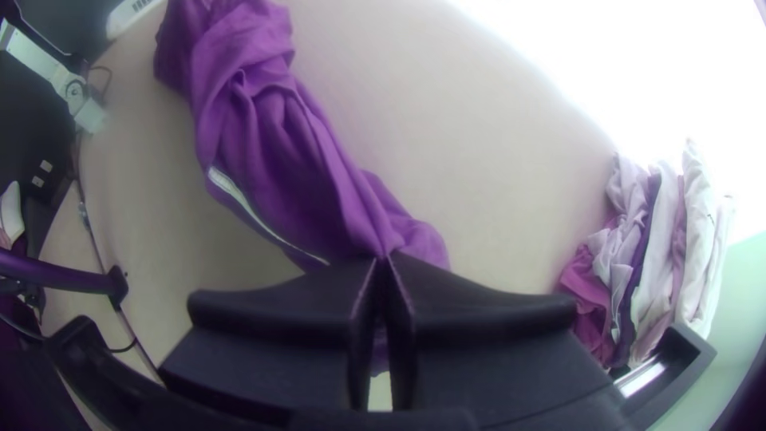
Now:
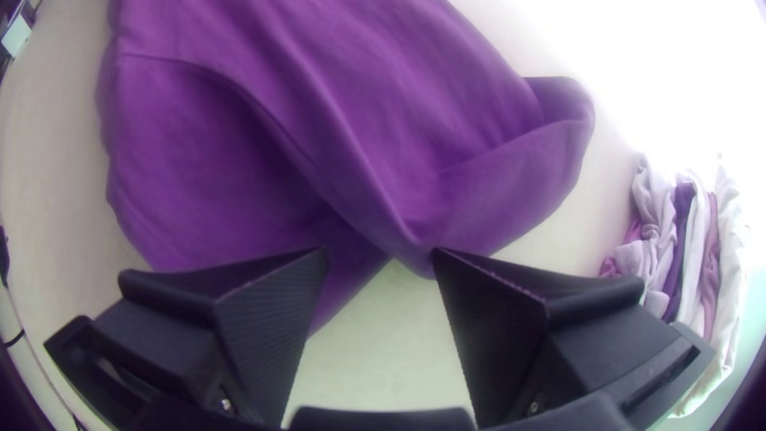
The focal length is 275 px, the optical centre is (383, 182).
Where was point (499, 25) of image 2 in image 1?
[478, 92]
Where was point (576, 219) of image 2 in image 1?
[545, 220]
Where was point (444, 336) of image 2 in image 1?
hidden
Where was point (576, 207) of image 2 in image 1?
[545, 212]
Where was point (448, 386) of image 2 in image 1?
hidden
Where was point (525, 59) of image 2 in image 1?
[499, 114]
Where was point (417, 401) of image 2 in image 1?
hidden
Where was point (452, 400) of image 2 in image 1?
hidden
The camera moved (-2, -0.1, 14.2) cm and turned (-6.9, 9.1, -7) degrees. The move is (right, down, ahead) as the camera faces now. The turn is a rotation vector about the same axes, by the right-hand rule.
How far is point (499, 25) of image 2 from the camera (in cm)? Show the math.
Same point in image 1: (478, 92)
Lens distortion: too large to triangulate
Estimated depth ≈ 22.7 cm
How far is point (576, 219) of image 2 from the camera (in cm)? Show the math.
Same point in image 1: (545, 220)
Lens distortion: too large to triangulate
Estimated depth ≈ 20.1 cm
